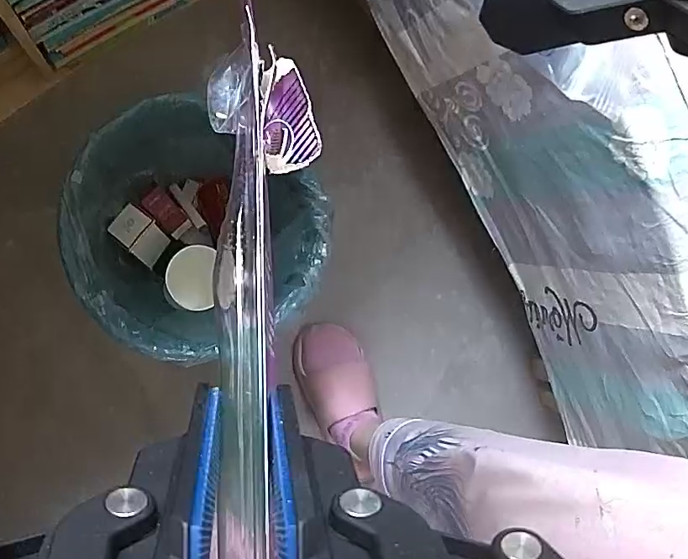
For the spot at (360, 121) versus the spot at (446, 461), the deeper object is the spot at (360, 121).
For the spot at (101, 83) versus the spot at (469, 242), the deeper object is the spot at (469, 242).
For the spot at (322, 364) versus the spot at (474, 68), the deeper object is the spot at (322, 364).
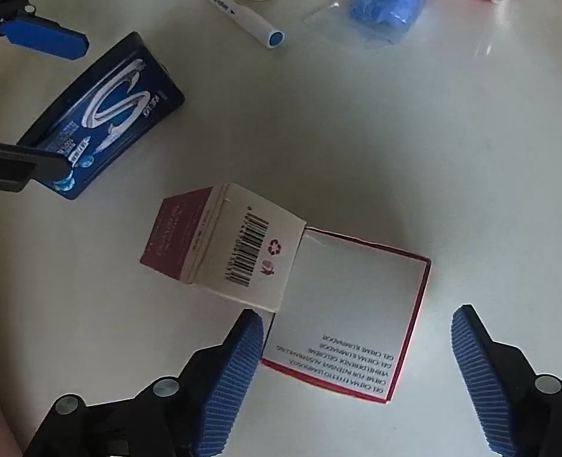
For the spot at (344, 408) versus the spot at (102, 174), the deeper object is the spot at (102, 174).
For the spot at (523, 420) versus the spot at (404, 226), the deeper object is the spot at (404, 226).
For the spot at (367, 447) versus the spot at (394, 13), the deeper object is the spot at (394, 13).
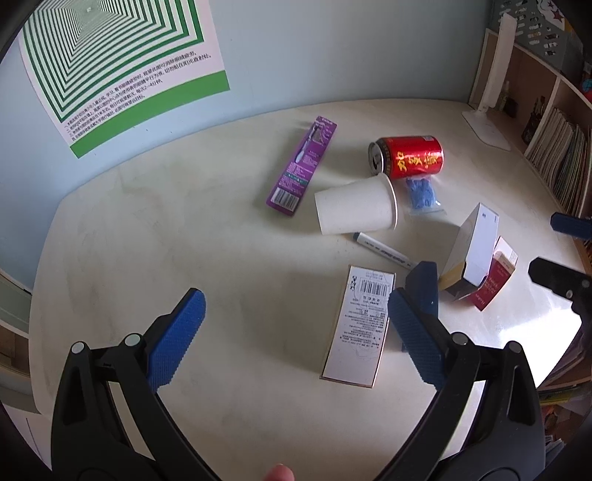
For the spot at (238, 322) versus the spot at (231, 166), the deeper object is the spot at (231, 166).
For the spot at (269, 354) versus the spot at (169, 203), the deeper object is the spot at (169, 203).
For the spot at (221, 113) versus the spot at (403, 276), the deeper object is the spot at (221, 113).
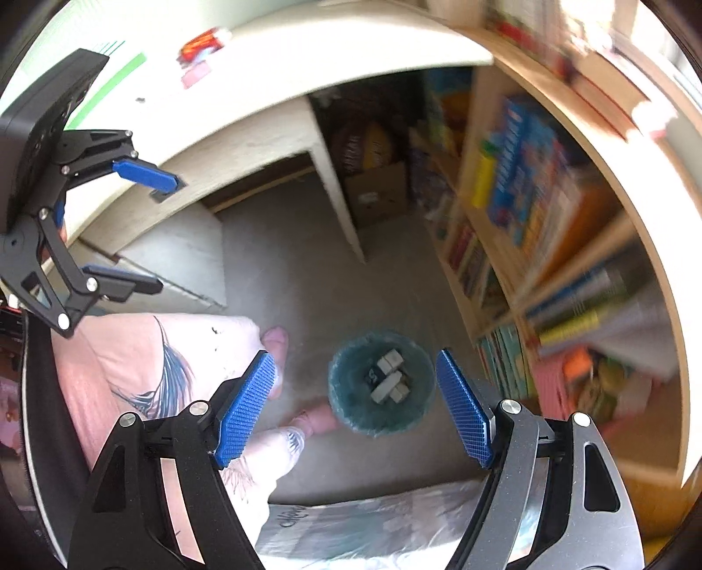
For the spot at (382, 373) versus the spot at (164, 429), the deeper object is the spot at (382, 373).
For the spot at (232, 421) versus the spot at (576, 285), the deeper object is the spot at (576, 285).
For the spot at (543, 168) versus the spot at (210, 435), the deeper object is the spot at (543, 168).
